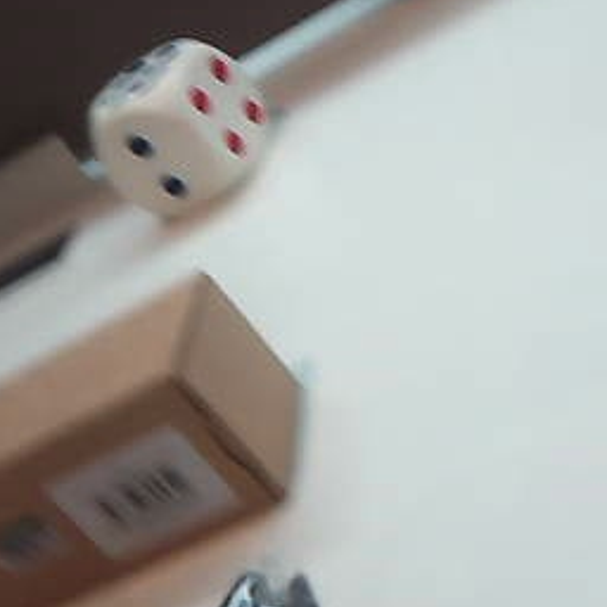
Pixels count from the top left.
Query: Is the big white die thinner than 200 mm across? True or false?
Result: True.
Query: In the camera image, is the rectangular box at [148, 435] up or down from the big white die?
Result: Down.
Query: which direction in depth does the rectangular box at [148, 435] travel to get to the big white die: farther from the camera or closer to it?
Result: Farther.
